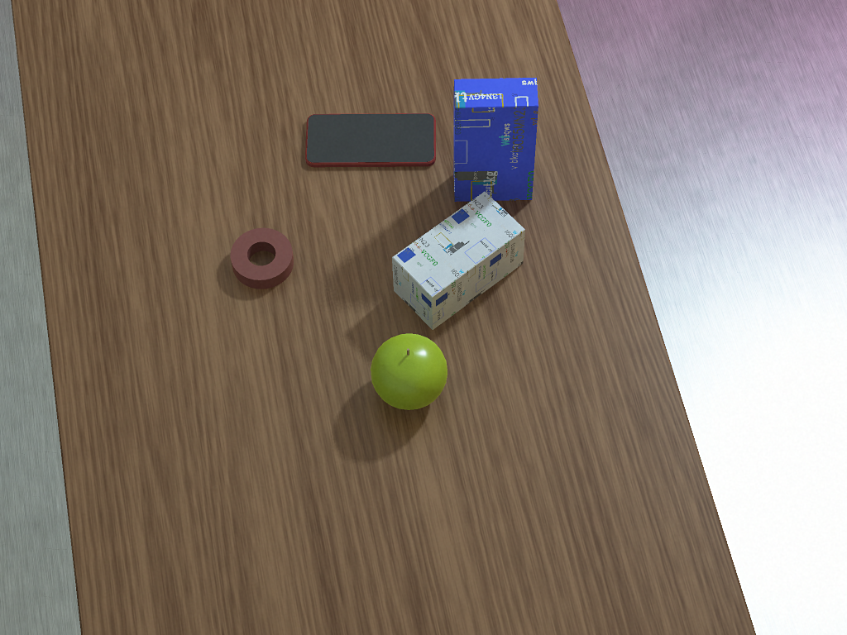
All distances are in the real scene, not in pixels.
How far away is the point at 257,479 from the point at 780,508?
3.492 ft

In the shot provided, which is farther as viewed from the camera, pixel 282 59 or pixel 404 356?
pixel 282 59

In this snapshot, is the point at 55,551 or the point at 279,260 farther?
the point at 55,551

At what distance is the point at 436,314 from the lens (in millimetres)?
1936

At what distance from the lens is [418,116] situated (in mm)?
2097

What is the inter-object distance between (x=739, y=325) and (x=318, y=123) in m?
0.986

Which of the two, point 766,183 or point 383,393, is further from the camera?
point 766,183

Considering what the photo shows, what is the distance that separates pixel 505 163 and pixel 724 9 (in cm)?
130.2

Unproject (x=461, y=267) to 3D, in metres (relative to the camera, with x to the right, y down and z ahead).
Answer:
(0.041, -0.054, 1.916)

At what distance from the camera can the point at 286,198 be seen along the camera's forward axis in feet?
6.729

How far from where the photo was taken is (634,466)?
1871 millimetres

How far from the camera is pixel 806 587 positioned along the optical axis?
259.3 cm

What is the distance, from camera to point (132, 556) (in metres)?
1.827

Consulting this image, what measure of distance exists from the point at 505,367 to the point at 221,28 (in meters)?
0.584

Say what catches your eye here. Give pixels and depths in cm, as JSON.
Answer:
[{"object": "box", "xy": [458, 260], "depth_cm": 192.1}, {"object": "phone", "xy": [370, 140], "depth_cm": 208.1}]

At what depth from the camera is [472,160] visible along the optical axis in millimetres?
1976

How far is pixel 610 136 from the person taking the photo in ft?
9.878

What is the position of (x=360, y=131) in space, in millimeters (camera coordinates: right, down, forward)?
(-74, -219, 2088)
